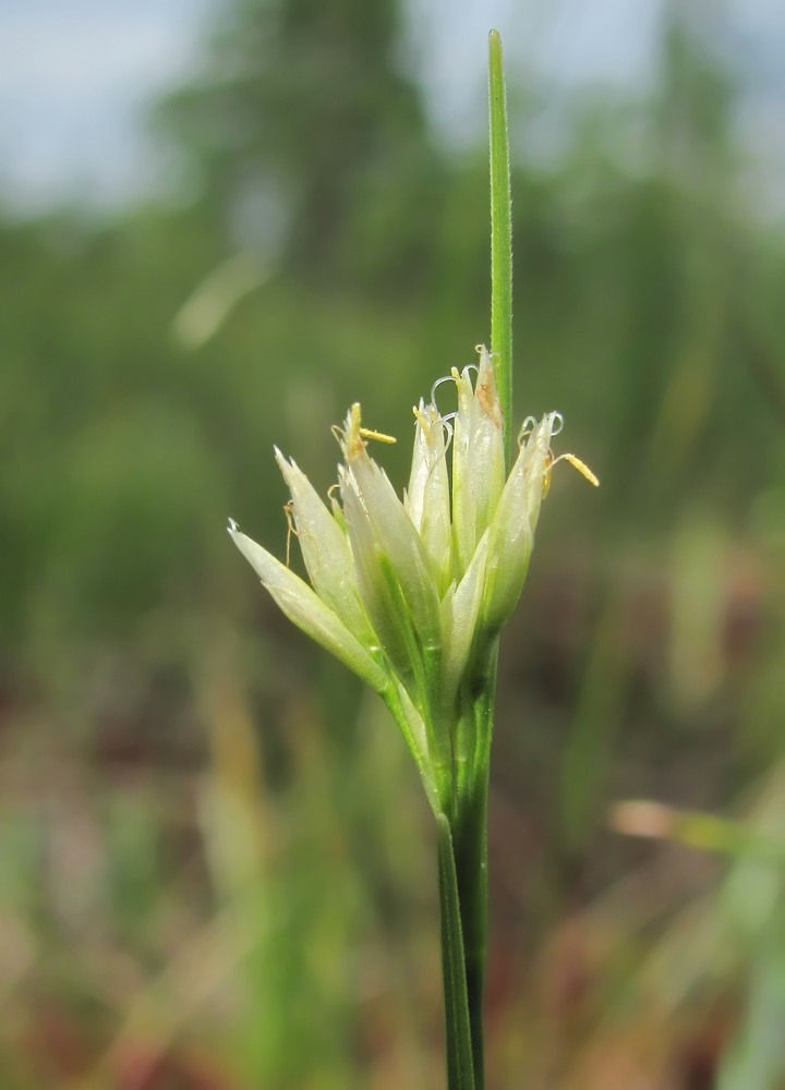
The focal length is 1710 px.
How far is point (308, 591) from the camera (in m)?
0.04
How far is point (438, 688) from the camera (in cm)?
3.8
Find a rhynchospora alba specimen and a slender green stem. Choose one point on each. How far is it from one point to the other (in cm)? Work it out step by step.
Rhynchospora alba specimen: pixel (419, 560), depth ~ 3.9 cm
Slender green stem: pixel (502, 237), depth ~ 3.6 cm
Gap across the image ~ 0.7 cm
Depth gap = 3.9 - 3.6 = 0.3 cm
Straight-line distance = sqrt(gap across the image**2 + depth gap**2) = sqrt(0.7**2 + 0.3**2) = 0.8 cm
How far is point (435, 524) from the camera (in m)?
0.04
